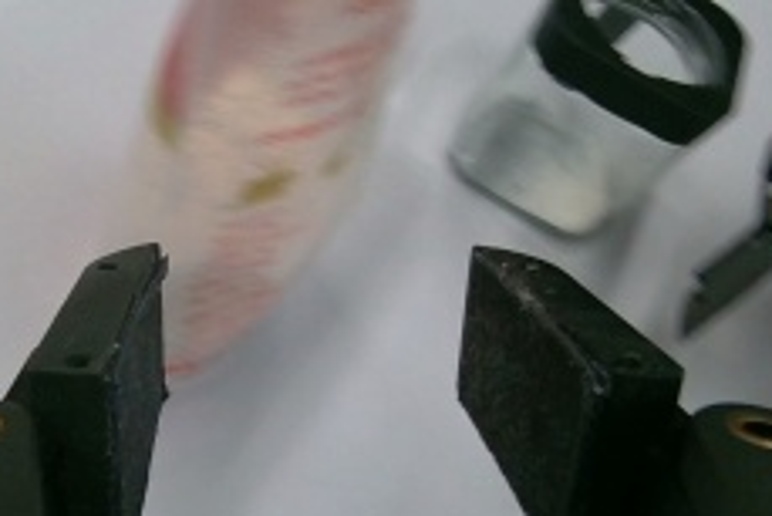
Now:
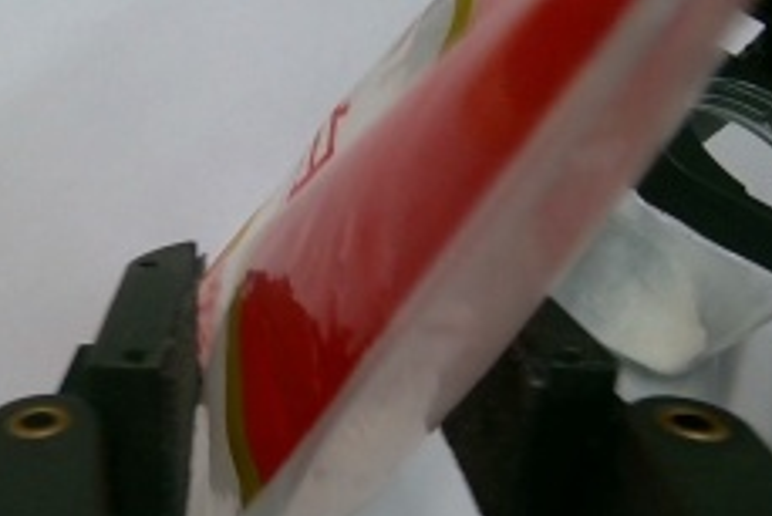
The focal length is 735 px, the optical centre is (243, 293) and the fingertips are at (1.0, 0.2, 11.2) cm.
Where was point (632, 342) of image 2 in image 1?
[546, 207]
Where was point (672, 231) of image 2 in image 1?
[576, 105]
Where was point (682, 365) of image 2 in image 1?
[588, 225]
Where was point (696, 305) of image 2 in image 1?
[603, 178]
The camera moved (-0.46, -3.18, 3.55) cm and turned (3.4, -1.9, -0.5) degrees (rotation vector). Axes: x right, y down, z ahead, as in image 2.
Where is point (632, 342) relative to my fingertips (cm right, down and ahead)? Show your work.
Match in image 1: (546, 207)
Lens distortion: small
Corrected for the turn = (546, 207) rotated by (-3.4, 1.9, 0.5) degrees = (574, 253)
Shift in y = 253 − 342 = -89 px
Pixels from centre = 253 − 293 = -40 px
Depth = (focal length × move down − pixels from centre × move ahead) ÷ shift = (735 × (-3.18) − (-40) × 3.55) ÷ (-89) = (-2337.3 − (-142)) ÷ (-89) = -2195.3 ÷ (-89) = 24.7 cm
Right of the camera = (x − centre x) × depth ÷ focal length = (632 − 243) × 24.7 ÷ 735 = 13.1 cm
Down from the camera = (y − centre y) × depth ÷ focal length = (342 − 293) × 24.7 ÷ 735 = 1.6 cm
Offset = (right, down, depth) − fingertips = (13.1, 1.6, 24.7) − (1.0, 0.2, 11.2) = (12.1, 1.4, 13.5) cm
Is that point where the fingertips would close? no
